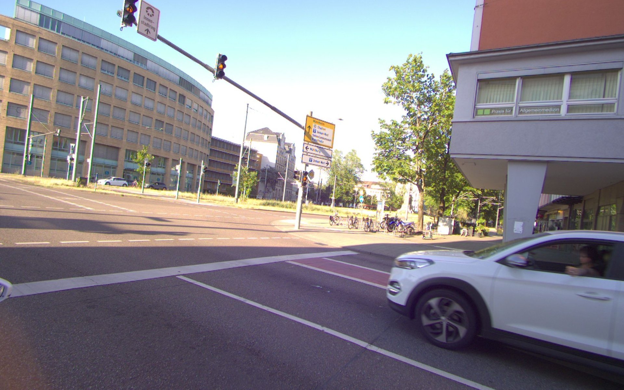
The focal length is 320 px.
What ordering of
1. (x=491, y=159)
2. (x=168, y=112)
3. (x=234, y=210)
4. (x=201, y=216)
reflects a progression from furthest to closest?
(x=168, y=112) > (x=234, y=210) > (x=201, y=216) > (x=491, y=159)

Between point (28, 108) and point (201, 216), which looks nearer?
point (201, 216)

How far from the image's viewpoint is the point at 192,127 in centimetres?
7685

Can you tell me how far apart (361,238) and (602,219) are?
12526mm

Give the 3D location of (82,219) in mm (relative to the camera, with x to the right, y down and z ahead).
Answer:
(-7374, 489, 10249)

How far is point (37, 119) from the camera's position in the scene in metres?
50.5

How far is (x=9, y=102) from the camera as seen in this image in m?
48.0

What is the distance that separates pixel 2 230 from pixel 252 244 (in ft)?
18.9

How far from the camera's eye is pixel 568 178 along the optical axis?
15.2m

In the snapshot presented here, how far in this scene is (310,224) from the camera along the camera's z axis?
23.4 metres

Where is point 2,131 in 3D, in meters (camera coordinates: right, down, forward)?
(-46.35, -10.40, 47.76)

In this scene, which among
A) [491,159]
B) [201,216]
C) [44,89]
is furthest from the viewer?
[44,89]

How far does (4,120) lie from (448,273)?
6607 cm

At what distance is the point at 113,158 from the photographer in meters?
59.6

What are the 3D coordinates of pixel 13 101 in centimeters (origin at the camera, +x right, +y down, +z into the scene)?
(-4521, -1478, 4828)

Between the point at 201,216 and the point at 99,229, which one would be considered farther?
the point at 201,216

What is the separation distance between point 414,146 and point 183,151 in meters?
62.4

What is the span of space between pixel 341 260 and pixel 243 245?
3011 mm

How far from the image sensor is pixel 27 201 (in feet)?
41.4

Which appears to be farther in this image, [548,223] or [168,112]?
[168,112]

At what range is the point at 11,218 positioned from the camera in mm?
8518

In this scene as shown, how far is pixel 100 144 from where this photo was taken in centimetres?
5761

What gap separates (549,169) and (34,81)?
66.4 m
